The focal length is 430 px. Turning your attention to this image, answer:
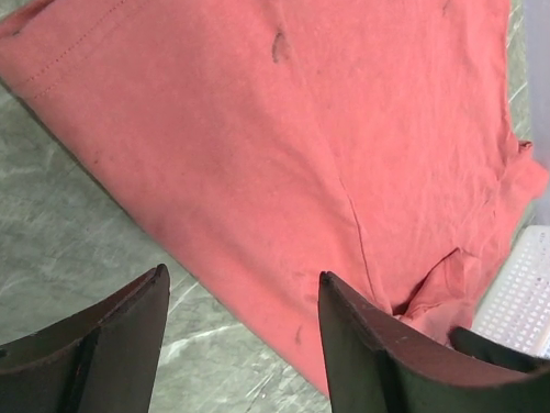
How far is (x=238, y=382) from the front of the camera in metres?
0.317

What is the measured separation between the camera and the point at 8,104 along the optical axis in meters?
0.162

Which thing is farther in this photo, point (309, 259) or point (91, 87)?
point (309, 259)

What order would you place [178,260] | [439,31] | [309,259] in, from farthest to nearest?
[439,31] > [309,259] > [178,260]

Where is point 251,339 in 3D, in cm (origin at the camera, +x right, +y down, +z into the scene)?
(-1.7, 9.8, 31.1)

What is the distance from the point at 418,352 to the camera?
0.264 ft

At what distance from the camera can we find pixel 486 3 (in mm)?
383

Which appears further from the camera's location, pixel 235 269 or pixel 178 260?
pixel 235 269

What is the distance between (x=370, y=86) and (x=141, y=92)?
17.6cm

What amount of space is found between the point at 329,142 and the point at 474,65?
0.199 m

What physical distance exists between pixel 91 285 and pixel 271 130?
0.131 metres

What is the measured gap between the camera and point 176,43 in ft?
0.659

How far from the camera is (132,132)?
199 millimetres

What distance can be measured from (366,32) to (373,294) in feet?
0.749

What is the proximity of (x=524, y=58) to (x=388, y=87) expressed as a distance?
26.4 centimetres

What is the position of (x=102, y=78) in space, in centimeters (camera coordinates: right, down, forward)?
(-7.3, -5.4, 18.1)

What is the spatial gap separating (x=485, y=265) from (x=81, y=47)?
0.610 m

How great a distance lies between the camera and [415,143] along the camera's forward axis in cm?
38.0

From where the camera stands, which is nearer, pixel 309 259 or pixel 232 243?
pixel 232 243

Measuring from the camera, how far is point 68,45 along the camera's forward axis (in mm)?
163

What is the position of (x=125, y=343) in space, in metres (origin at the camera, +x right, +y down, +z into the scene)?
(-0.036, 0.033, 0.100)

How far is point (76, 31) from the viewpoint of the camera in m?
0.166

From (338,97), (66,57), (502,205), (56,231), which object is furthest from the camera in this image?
(502,205)
